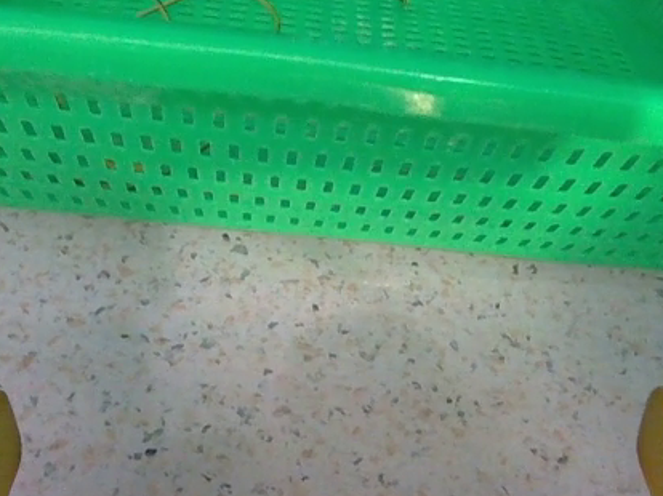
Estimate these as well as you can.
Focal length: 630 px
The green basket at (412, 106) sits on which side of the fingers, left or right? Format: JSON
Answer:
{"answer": "right"}
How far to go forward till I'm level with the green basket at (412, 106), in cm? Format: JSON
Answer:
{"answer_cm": 4.6}
